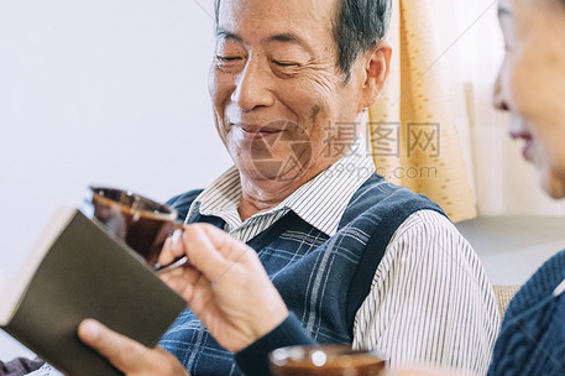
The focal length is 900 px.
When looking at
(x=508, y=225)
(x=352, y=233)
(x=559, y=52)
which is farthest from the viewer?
(x=508, y=225)

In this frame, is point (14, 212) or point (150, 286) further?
point (14, 212)

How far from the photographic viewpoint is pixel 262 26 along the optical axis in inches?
54.1

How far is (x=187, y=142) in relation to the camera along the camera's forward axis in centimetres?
241

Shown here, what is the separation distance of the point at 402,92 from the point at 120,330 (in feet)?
3.10

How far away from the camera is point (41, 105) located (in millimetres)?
2750

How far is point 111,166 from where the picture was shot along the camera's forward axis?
8.47 ft

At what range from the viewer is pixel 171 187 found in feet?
8.01

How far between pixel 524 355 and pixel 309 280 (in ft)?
1.18

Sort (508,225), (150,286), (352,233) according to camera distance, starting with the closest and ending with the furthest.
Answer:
1. (150,286)
2. (352,233)
3. (508,225)

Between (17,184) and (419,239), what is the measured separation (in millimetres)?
1905

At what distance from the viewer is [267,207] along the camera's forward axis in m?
1.47

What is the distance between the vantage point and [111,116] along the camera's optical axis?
2576 millimetres

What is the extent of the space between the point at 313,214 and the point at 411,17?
0.60 m

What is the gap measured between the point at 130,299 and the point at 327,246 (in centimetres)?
37

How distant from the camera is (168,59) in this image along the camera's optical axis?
96.4 inches

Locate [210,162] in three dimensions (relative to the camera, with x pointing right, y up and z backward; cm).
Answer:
(-19, 7, -236)

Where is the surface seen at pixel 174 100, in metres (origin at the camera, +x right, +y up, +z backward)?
(-0.29, 0.24, -2.44)

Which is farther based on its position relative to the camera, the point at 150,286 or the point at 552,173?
the point at 150,286

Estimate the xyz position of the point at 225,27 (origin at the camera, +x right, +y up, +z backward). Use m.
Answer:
(-0.09, 0.25, -1.42)

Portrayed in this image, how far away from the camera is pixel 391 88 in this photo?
173 cm

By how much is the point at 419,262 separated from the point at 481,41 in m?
0.71

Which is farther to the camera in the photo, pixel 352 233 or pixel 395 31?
pixel 395 31
